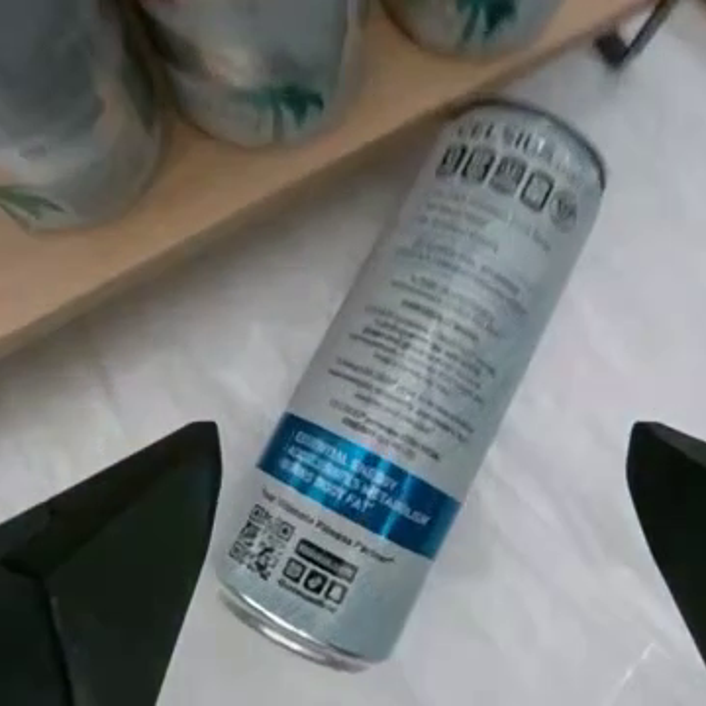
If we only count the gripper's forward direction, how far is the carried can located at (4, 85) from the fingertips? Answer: 2.6 centimeters.
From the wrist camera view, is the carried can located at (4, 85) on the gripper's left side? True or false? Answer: True.
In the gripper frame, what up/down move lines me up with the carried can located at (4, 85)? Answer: Up 6.1 centimeters.
